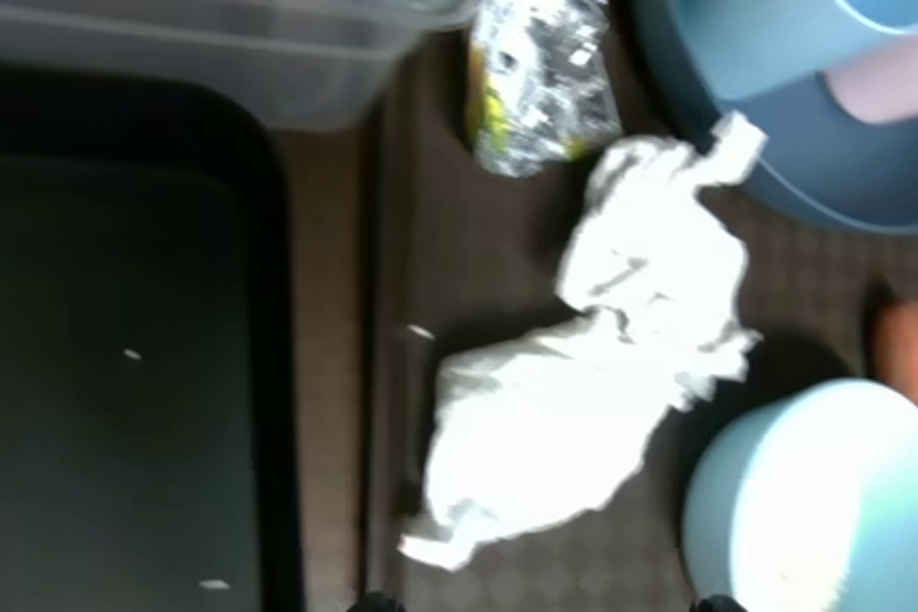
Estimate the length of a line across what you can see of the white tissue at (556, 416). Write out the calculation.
Real span ~ 17.5 cm
Edge pixels: (441, 566), (756, 158)
Span in the image = sqrt((756 - 441)**2 + (566 - 158)**2) = 515 px
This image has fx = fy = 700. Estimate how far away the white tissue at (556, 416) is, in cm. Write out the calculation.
Distance from the camera = focal length * real span / span in the image = 700 * 17.5 / 515 = 23.8 cm
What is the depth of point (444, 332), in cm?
23.9
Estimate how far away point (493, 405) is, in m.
0.219
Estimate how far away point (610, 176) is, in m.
0.228
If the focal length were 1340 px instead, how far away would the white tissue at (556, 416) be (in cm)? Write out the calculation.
Distance from the camera = focal length * real span / span in the image = 1340 * 17.5 / 515 = 45.5 cm
